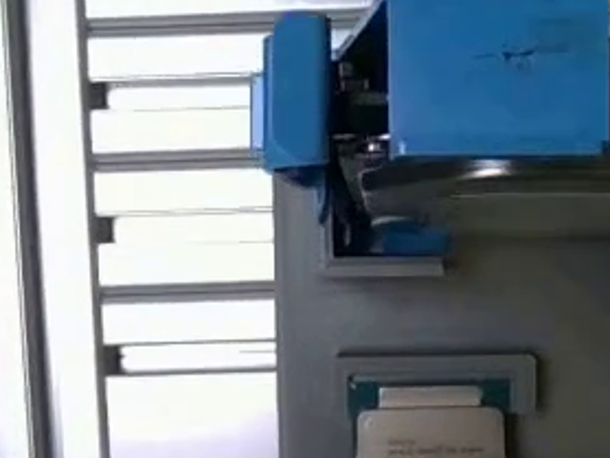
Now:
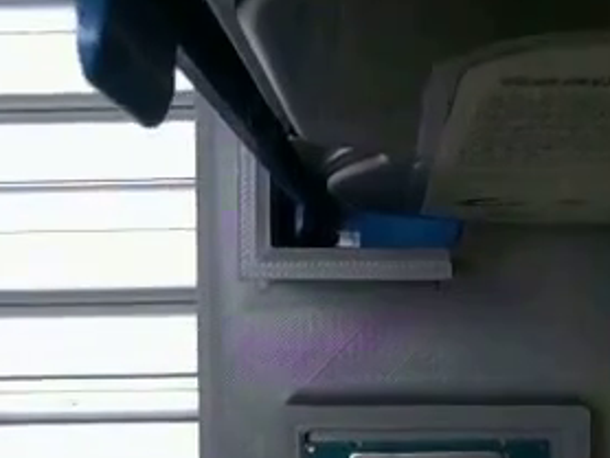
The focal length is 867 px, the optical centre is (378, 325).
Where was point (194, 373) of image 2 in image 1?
[272, 338]
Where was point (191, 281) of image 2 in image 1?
[271, 276]
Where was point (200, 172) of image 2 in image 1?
[276, 202]
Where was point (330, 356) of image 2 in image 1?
[364, 325]
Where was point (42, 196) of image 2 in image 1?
[166, 220]
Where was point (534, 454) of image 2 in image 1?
[499, 387]
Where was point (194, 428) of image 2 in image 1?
[273, 375]
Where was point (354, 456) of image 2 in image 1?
[382, 390]
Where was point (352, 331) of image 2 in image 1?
[379, 309]
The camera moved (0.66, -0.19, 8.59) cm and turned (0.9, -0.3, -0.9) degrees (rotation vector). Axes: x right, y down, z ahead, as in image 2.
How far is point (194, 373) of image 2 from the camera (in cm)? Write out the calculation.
In image 1: (272, 338)
Lens distortion: small
With the camera's turn undone = (272, 338) rotated by (-0.9, 0.3, 0.9) degrees = (276, 350)
Shift in x = 276 − 194 = 82 px
Pixels from centre = 276 − 378 = -102 px
Depth = (focal length × move right − pixels from centre × move ahead) / shift = (867 × 0.66 − (-102) × 8.59) / 82 = (572.22 − (-876.18)) / 82 = 1448.4 / 82 = 17.7 cm
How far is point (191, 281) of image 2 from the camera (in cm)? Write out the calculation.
In image 1: (271, 276)
Lens distortion: small
With the camera's turn undone = (271, 276) rotated by (-0.9, 0.3, 0.9) degrees = (276, 288)
Shift in x = 276 − 191 = 85 px
Pixels from centre = 276 − 378 = -102 px
Depth = (focal length × move right − pixels from centre × move ahead) / shift = (867 × 0.66 − (-102) × 8.59) / 85 = (572.22 − (-876.18)) / 85 = 1448.4 / 85 = 17.0 cm
